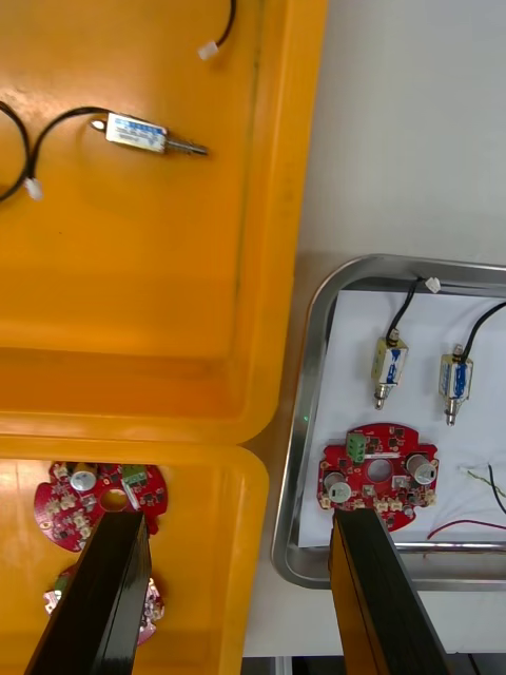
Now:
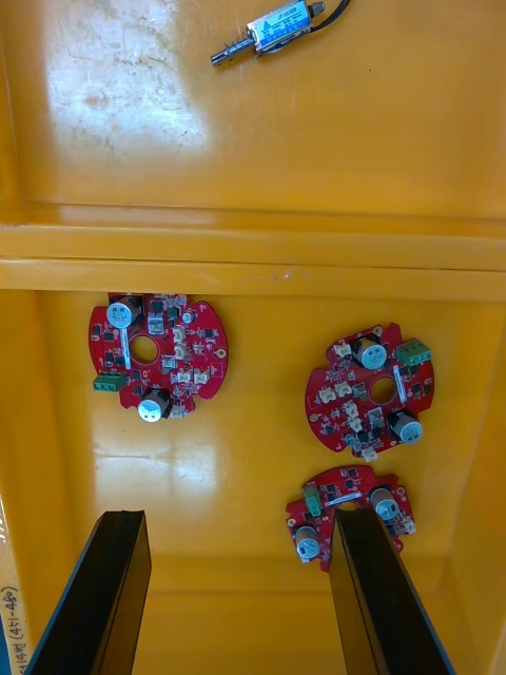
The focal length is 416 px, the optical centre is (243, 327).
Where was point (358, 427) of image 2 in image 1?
[87, 534]
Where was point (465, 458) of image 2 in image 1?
[209, 552]
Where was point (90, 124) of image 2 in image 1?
out of view
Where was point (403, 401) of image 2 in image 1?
[136, 508]
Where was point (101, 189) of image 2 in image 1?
out of view
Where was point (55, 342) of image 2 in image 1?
out of view
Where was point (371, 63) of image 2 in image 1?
[60, 227]
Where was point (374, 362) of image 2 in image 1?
[83, 485]
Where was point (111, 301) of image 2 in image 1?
out of view
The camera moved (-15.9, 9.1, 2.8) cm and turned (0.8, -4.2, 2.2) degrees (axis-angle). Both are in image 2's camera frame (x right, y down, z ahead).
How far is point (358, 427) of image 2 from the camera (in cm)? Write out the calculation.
Match in image 1: (87, 534)
Lens distortion: small
Corrected for the turn = (87, 534) rotated by (-0.8, 4.2, -2.2) degrees = (128, 541)
Shift in x = 128 - 358 = -230 px
Pixels from centre = 128 - 243 = -115 px
Depth = (focal length · move right - pixels from centre · move ahead) / shift = (416 · (-15.9) - (-115) · 2.8) / (-230) = (-6614.4 - (-322)) / (-230) = -6292.4 / (-230) = 27.4 cm
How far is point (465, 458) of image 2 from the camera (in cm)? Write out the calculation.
Match in image 1: (209, 552)
Lens distortion: small
Corrected for the turn = (209, 552) rotated by (-0.8, 4.2, -2.2) degrees = (248, 560)
Shift in x = 248 - 465 = -217 px
Pixels from centre = 248 - 243 = 5 px
Depth = (focal length · move right - pixels from centre · move ahead) / shift = (416 · (-15.9) - 5 · 2.8) / (-217) = (-6614.4 - 14) / (-217) = -6628.4 / (-217) = 30.5 cm
